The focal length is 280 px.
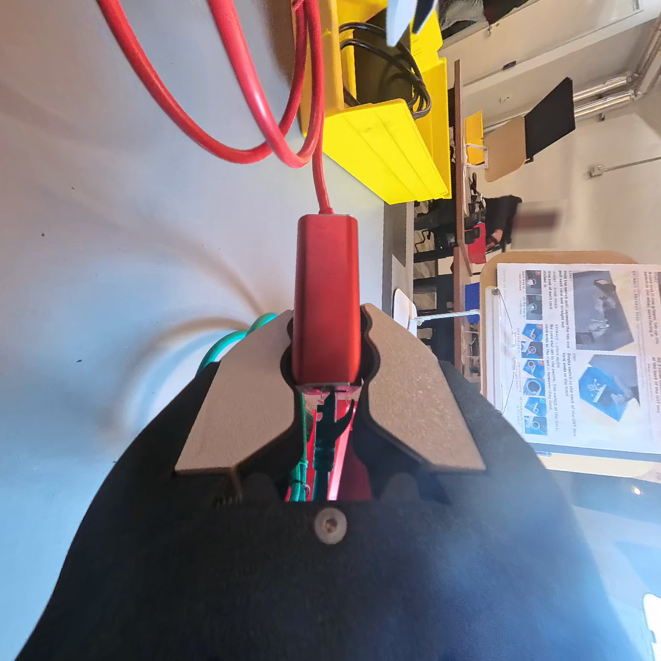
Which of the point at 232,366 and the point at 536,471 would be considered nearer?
the point at 536,471

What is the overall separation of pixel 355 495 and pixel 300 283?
280 mm

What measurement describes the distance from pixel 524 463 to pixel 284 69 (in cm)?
34.2

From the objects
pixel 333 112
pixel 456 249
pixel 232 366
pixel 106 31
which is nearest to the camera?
pixel 232 366

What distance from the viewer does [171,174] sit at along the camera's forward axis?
16.2cm

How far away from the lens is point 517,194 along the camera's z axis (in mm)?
4089

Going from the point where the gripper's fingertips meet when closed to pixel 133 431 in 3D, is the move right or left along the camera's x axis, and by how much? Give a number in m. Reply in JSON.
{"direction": "left", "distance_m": 0.101}

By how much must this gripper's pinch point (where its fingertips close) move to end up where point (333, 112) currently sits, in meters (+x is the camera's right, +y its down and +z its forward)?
(0.003, -0.177, 0.092)

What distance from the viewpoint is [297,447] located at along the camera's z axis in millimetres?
74

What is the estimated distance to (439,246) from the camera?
1.98 metres

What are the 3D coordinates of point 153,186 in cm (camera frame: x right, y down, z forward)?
(-9.8, -8.0, 15.3)

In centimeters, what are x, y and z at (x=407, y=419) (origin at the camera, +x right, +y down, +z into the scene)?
(2.0, 2.4, 7.4)

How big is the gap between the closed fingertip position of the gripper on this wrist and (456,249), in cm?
170.2

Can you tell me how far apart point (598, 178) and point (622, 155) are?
350 mm

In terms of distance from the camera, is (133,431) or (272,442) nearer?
(272,442)

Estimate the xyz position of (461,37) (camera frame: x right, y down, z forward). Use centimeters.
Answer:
(190.8, -428.0, 404.9)

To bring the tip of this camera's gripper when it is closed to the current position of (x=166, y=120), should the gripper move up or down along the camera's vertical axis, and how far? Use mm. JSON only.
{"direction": "up", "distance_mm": 113}

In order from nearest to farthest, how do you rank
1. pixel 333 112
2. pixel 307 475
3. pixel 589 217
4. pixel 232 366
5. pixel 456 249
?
pixel 232 366, pixel 307 475, pixel 333 112, pixel 456 249, pixel 589 217

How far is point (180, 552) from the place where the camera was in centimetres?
4.6

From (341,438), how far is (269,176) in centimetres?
22.9

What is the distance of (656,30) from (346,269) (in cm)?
561.7

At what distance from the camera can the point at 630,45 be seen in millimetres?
3411

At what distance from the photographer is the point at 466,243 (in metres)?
1.74

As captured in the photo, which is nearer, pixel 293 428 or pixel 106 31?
pixel 293 428

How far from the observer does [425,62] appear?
1.409 feet

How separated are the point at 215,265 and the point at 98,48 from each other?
4.39 inches

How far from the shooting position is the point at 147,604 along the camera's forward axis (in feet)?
0.13
